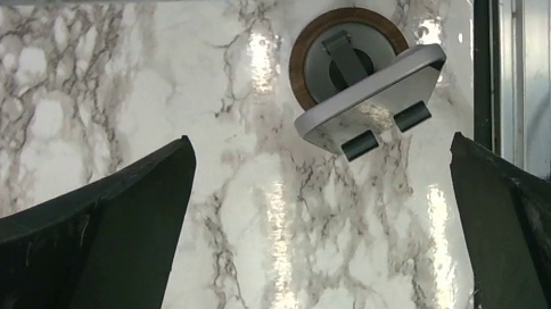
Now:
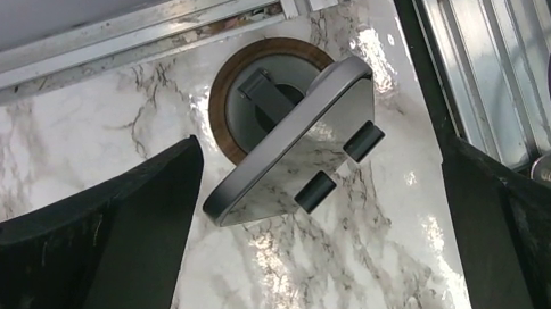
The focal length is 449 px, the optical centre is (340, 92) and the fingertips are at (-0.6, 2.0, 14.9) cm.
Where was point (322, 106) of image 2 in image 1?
[391, 79]
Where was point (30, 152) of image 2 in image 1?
[143, 45]
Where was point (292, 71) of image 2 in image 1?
[369, 40]
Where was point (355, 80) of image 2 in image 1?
[426, 65]
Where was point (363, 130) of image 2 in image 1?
[414, 107]
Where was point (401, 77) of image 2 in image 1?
[459, 73]
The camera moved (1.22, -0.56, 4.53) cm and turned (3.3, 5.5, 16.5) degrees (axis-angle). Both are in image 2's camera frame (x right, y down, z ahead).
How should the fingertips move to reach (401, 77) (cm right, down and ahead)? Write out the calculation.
Match in image 1: (459, 73)
Lens distortion: small
With the camera's turn undone = (459, 73) rotated by (-3.3, -5.5, -16.5) degrees = (408, 72)
Disparity in x = 408 - 401 = 7 px, too small to triangulate
Estimated depth: about 30.9 cm
Right of the camera = (x - centre x) * depth / focal length = (401 - 340) * 30.9 / 449 = 4.2 cm
Down from the camera = (y - centre y) * depth / focal length = (77 - 92) * 30.9 / 449 = -1.0 cm
From the fingertips = (right, down, depth) - fingertips = (4.2, -1.0, 30.9) - (-0.6, 2.0, 14.9) = (4.8, -3.0, 16.0) cm
Is that point where the fingertips would close? no
